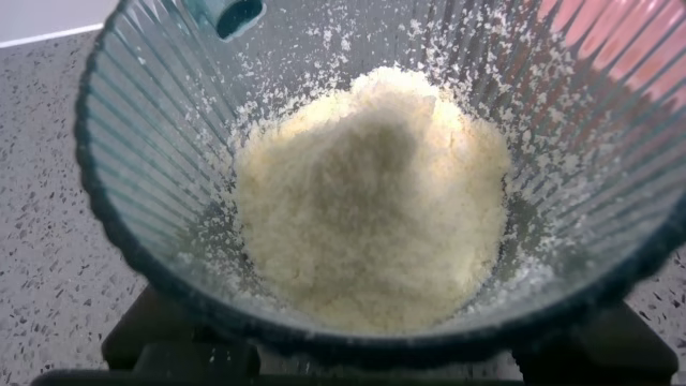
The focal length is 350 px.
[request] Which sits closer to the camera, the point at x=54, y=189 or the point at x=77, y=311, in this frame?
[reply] That's the point at x=77, y=311.
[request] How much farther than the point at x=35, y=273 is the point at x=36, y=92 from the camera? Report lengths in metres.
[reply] It's 0.062 m deeper.
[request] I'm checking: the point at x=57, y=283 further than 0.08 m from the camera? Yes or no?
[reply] Yes
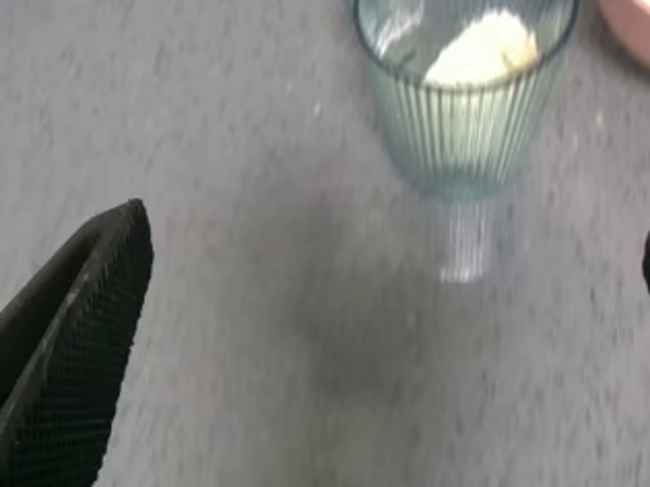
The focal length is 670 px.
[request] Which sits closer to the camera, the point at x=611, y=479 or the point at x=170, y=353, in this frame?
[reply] That's the point at x=611, y=479.
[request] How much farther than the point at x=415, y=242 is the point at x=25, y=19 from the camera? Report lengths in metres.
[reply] It's 0.103 m deeper.
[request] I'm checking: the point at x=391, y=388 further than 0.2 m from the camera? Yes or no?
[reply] Yes
